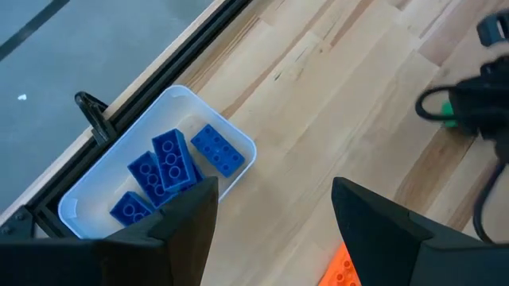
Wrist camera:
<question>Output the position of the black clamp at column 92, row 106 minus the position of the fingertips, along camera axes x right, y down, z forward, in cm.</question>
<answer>(-21.6, -6.8, 21.2)</answer>
